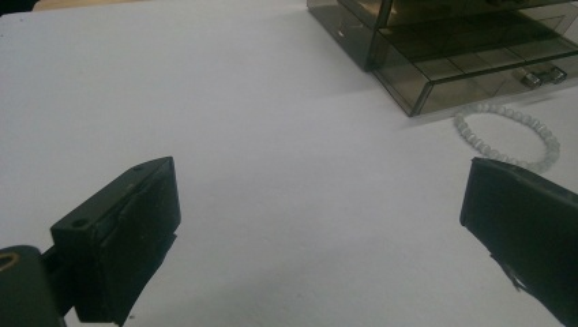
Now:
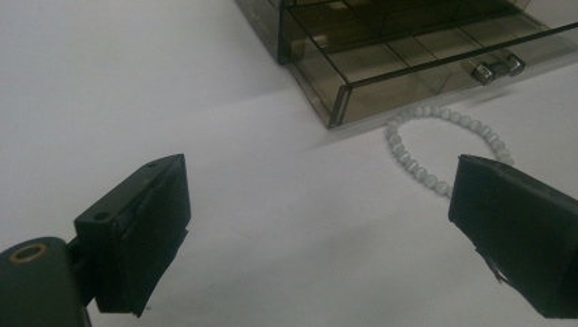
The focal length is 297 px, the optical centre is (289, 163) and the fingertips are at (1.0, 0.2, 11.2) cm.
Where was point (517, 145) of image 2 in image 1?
[562, 134]
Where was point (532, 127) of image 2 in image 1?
[574, 122]
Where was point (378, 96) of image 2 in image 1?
[446, 95]
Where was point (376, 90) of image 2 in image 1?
[445, 90]
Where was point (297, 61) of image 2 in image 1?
[379, 69]
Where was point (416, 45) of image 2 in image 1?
[473, 59]
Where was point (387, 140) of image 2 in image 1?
[456, 126]
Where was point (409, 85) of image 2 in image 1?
[469, 88]
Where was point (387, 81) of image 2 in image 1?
[457, 81]
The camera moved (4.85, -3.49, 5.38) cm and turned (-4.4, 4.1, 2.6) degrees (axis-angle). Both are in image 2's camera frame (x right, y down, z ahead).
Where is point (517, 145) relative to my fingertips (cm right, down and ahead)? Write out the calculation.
In image 1: (562, 134)
Lens distortion: small
Without the rotation = (562, 134) rotated by (4.4, -4.1, -2.6) degrees = (526, 102)
Disparity in y = 102 - 145 = -43 px
Pixels from centre = 102 - 163 = -61 px
Depth = (focal length * move down - pixels from centre * move ahead) / disparity = (297 * (-3.49) - (-61) * 5.38) / (-43) = (-1036.53 - (-328.18)) / (-43) = -708.35 / (-43) = 16.5 cm
Right of the camera ~ 12.8 cm
Down from the camera ~ -1.1 cm
From the fingertips = (right, down, depth) - fingertips = (12.8, -1.1, 16.5) - (1.0, 0.2, 11.2) = (11.8, -1.3, 5.3) cm
If I closed now, would that point be between the fingertips? no
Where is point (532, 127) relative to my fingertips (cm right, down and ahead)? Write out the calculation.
In image 1: (574, 122)
Lens distortion: small
Without the rotation = (574, 122) rotated by (4.4, -4.1, -2.6) degrees = (537, 90)
Disparity in y = 90 - 127 = -37 px
Pixels from centre = 90 - 163 = -73 px
Depth = (focal length * move down - pixels from centre * move ahead) / disparity = (297 * (-3.49) - (-73) * 5.38) / (-37) = (-1036.53 - (-392.74)) / (-37) = -643.79 / (-37) = 17.4 cm
Right of the camera ~ 14.4 cm
Down from the camera ~ -2.2 cm
From the fingertips = (right, down, depth) - fingertips = (14.4, -2.2, 17.4) - (1.0, 0.2, 11.2) = (13.4, -2.4, 6.2) cm
If I closed now, would that point be between the fingertips? no
